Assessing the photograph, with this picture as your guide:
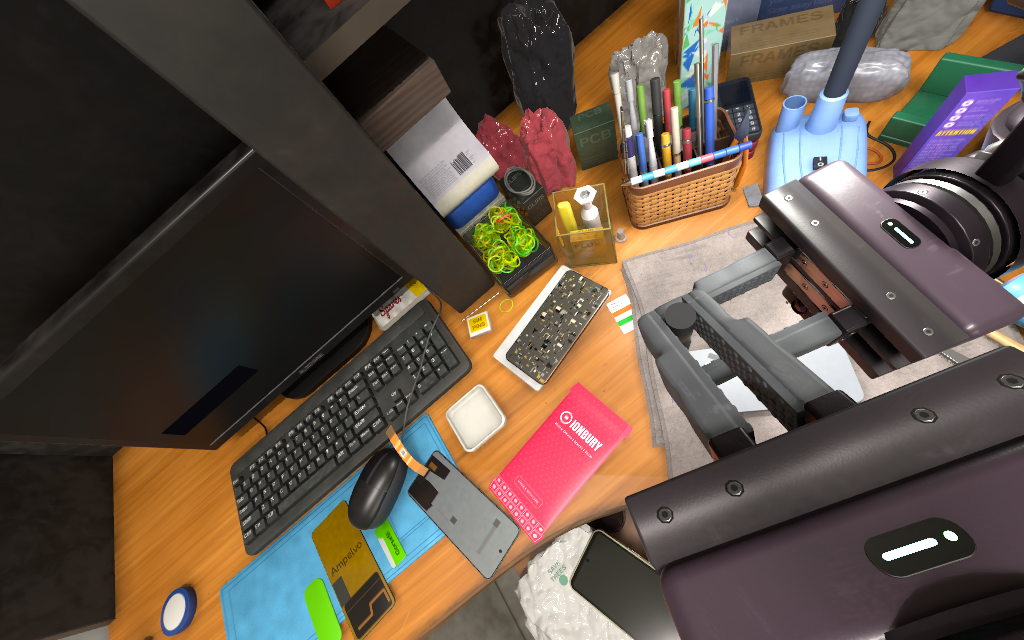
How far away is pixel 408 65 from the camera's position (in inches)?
16.07

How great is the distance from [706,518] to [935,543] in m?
0.044

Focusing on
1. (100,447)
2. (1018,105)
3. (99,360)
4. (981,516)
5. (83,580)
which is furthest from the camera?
(100,447)

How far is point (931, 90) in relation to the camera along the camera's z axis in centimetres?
44.5

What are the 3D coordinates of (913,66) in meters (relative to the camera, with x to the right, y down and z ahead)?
(0.524, -0.331, 0.476)

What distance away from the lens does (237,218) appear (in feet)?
1.263

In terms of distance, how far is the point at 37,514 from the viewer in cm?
61.4

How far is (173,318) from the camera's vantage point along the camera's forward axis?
418 mm

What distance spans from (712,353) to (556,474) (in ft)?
0.766

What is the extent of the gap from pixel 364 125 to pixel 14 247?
494 mm

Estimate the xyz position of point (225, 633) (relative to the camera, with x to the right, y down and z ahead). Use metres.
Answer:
(-0.413, 0.452, 0.526)

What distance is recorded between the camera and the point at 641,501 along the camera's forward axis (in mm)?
112

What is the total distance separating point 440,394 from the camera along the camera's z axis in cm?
53.3

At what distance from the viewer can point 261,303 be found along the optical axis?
0.467 meters

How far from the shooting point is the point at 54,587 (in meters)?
0.574

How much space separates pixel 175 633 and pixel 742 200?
102.5cm

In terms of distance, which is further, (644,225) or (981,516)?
(644,225)

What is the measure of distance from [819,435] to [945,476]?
23 mm

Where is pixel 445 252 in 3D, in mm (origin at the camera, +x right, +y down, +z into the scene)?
(-86, -87, 469)

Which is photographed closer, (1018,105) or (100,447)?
(1018,105)

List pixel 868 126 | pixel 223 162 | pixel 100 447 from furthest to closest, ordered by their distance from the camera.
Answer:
pixel 100 447 → pixel 868 126 → pixel 223 162

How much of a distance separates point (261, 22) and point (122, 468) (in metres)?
0.938
